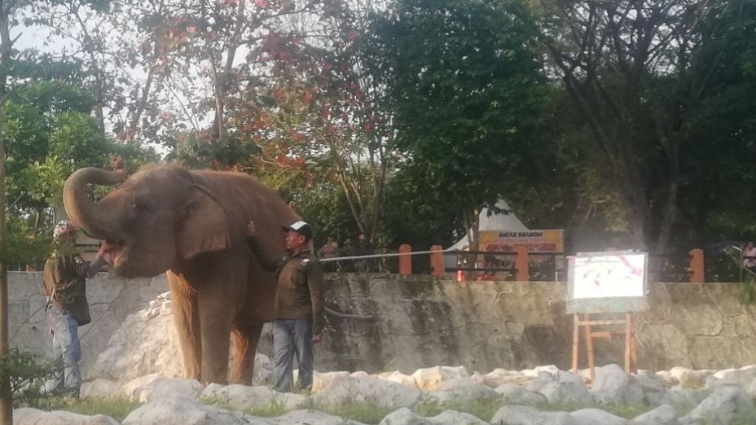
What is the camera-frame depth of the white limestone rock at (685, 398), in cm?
813.3
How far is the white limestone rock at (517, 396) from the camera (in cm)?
739.1
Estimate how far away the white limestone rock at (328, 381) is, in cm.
964.8
